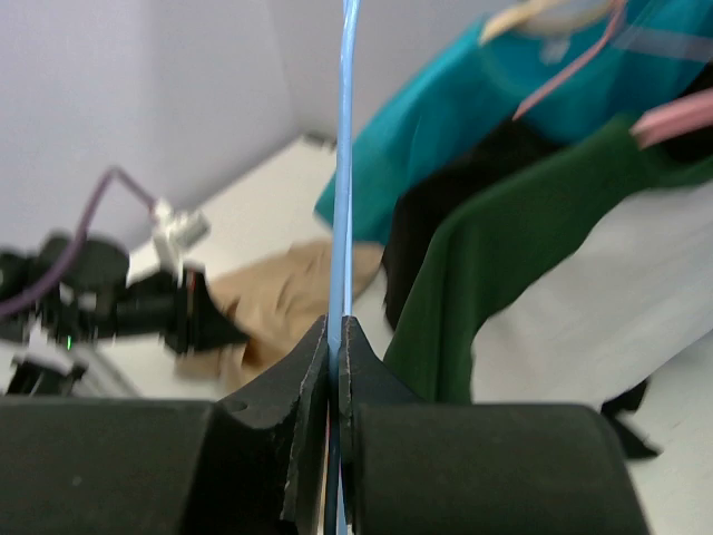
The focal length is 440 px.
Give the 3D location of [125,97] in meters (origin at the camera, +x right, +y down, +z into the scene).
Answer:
(-0.426, -0.325, 0.796)

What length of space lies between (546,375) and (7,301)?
0.490 meters

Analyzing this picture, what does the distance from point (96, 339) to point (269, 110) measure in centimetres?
79.1

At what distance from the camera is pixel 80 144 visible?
77.3 centimetres

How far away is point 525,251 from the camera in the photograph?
0.964 ft

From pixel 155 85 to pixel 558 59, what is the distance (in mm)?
728

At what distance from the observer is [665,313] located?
42.3 cm

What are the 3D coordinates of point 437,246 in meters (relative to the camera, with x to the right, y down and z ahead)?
(0.050, -0.017, 0.274)

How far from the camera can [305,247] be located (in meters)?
0.771

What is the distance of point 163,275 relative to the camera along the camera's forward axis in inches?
17.38

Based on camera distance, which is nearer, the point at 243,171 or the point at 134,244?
the point at 134,244

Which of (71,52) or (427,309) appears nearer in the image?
(427,309)

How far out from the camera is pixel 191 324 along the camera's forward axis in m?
0.457

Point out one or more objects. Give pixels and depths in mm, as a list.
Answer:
- t-shirt (284,295): 702 mm

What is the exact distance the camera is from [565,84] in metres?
0.428

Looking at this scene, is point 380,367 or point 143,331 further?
point 143,331

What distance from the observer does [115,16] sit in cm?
73.0

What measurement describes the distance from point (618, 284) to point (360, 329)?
322 mm
